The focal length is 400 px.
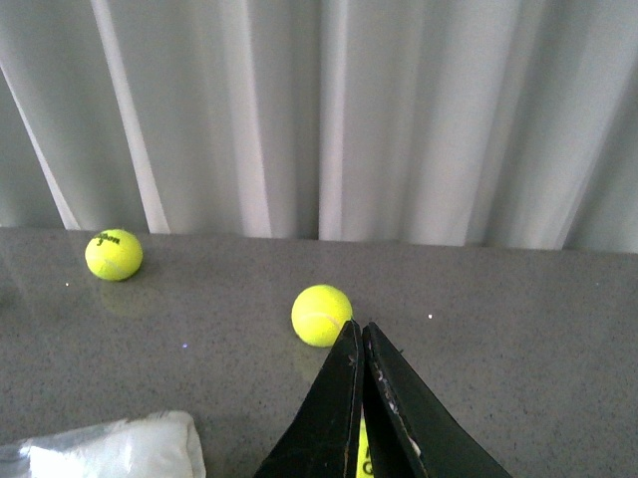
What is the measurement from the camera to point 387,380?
77 mm

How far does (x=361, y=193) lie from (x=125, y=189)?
14.96 inches

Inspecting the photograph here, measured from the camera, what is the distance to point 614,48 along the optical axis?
46.3 centimetres

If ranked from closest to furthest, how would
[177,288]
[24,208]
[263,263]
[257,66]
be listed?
[257,66] → [177,288] → [263,263] → [24,208]

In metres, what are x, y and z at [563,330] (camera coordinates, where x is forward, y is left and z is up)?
(0.478, -0.296, -0.105)

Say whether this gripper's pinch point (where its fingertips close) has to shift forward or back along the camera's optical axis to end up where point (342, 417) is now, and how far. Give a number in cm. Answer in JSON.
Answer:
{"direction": "back", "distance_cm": 3.3}

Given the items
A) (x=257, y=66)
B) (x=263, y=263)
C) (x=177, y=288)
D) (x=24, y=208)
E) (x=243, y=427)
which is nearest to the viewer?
(x=243, y=427)

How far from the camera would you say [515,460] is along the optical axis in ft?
1.12

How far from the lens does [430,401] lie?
0.234 feet

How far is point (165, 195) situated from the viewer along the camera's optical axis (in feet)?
1.97

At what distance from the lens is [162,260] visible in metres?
0.59

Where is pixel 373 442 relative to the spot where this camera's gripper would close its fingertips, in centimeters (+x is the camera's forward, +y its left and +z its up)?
(-1.6, -0.4, -2.0)

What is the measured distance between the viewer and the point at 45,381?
1.327ft

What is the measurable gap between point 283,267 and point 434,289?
213mm

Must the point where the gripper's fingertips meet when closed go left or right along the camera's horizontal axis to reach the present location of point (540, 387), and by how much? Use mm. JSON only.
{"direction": "right", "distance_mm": 221}

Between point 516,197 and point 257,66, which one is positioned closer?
point 257,66

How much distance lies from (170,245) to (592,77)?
624 millimetres

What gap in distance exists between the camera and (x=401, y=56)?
0.50 m

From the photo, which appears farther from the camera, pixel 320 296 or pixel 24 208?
pixel 24 208

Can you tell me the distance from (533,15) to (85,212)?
68.6cm

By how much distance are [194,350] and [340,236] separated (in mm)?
287

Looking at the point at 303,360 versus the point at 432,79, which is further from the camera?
the point at 432,79

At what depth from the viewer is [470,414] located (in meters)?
0.38

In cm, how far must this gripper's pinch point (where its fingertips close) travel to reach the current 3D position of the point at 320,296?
32.5

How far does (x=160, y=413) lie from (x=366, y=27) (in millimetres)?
471

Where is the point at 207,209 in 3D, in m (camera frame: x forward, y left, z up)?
(0.653, 0.183, 0.056)

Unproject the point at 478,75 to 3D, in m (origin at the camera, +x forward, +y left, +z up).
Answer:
(0.485, -0.196, 0.208)
